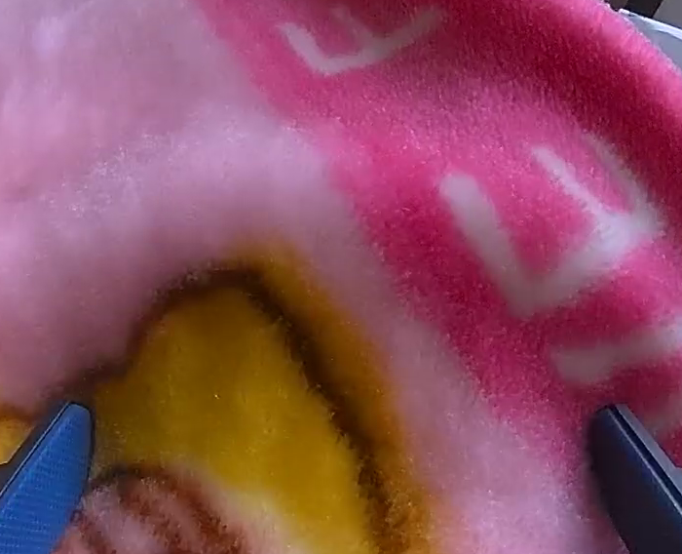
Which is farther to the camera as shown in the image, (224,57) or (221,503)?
(224,57)

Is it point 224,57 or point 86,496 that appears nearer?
point 86,496

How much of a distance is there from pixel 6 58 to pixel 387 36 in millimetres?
112

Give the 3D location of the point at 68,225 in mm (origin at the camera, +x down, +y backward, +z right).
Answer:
(-10, -110, -54)

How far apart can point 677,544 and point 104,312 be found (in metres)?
0.101

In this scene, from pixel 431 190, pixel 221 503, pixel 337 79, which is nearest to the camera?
pixel 221 503

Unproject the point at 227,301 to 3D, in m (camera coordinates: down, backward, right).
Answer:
(0.004, -0.103, -0.020)

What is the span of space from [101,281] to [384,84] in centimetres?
7.6

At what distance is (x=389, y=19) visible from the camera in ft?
0.485

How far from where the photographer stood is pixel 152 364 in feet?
0.322

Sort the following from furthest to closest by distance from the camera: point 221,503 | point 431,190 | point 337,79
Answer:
point 337,79
point 431,190
point 221,503

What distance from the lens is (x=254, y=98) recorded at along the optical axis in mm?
132

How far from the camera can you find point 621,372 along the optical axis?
0.095m

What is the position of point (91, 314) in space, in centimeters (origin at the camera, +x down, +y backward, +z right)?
(0.7, -10.2, -4.5)

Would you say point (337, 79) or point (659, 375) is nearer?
point (659, 375)

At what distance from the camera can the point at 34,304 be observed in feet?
0.333

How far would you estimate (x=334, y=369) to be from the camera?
9.6 cm

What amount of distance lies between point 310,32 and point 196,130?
4.7 centimetres

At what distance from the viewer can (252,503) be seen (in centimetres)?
8.5

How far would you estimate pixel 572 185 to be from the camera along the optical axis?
108 mm

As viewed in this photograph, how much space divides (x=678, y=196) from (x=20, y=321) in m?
0.129

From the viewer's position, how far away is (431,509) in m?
0.084
